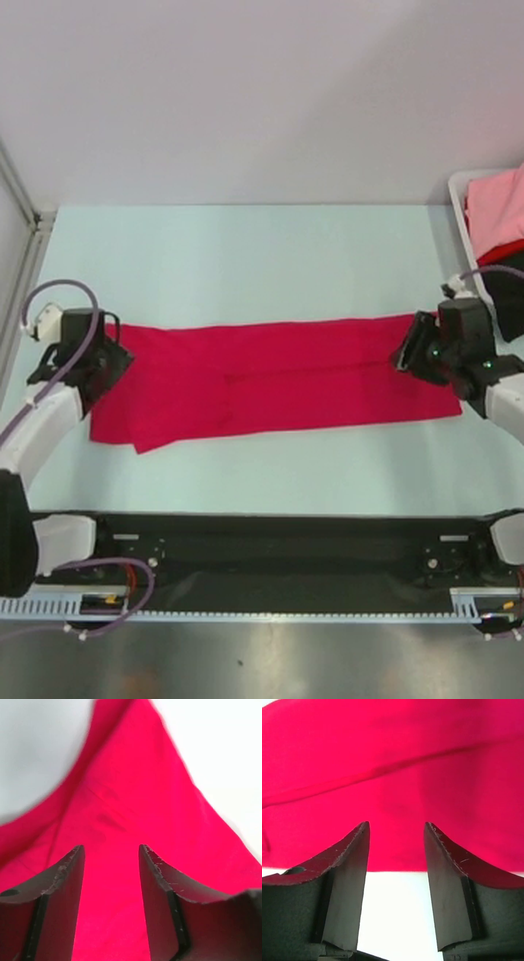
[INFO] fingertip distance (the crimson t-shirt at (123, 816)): 7.5 cm
